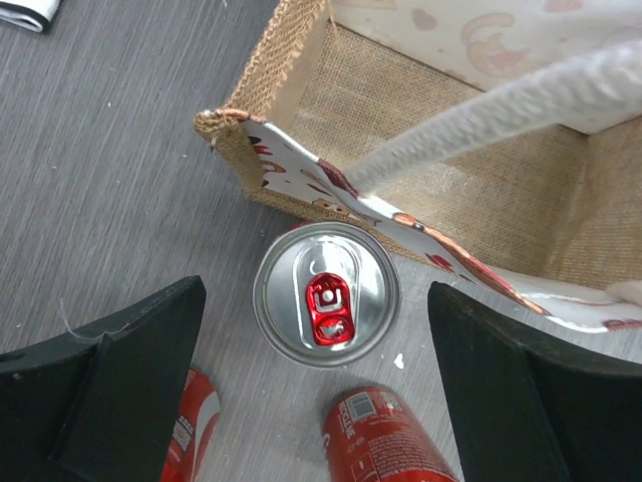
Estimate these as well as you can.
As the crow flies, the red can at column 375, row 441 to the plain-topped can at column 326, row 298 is 11.0 centimetres.
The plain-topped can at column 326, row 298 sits 13.5 centimetres from the camera.
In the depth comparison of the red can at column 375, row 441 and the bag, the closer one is the red can.
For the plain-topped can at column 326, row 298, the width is 5.1 centimetres.
